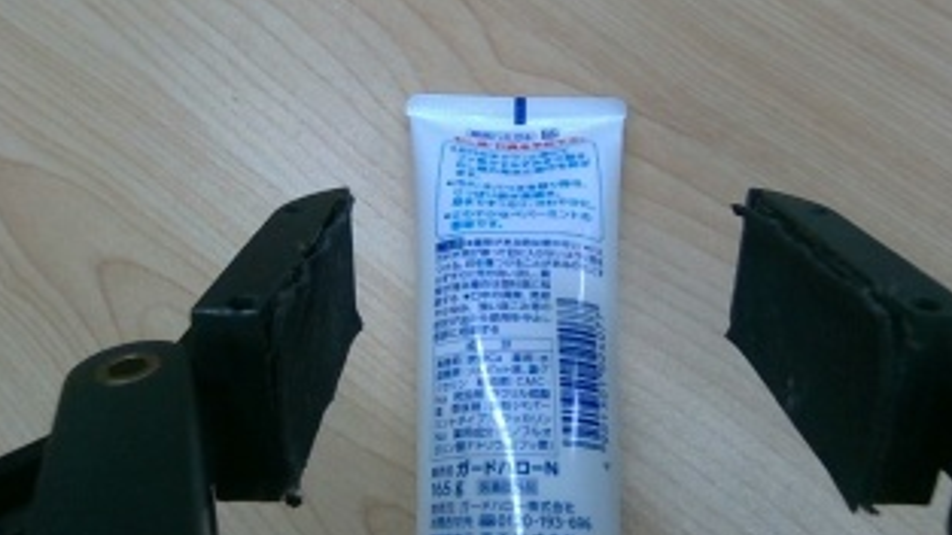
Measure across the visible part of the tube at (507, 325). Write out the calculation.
True span ≈ 4.3 cm
Edge pixels: (421, 325), (612, 325)
Span in the image = 612 − 421 = 191 px
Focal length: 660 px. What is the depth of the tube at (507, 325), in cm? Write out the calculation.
Distance from the camera = focal length × true span ÷ span in the image = 660 × 4.3 ÷ 191 = 14.9 cm
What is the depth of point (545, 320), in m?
0.142
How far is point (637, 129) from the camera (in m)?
0.193
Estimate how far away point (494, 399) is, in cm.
13.3
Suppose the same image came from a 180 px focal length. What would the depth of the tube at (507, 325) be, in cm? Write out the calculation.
Distance from the camera = focal length × true span ÷ span in the image = 180 × 4.3 ÷ 191 = 4.1 cm
